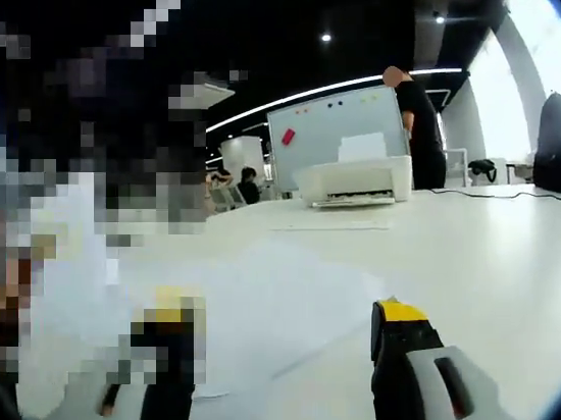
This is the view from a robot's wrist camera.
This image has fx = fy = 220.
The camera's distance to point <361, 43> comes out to 230.1 cm.
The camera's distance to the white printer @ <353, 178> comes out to 70.3 cm.
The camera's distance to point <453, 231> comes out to 27.6 cm.
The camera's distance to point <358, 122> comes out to 111.1 cm.
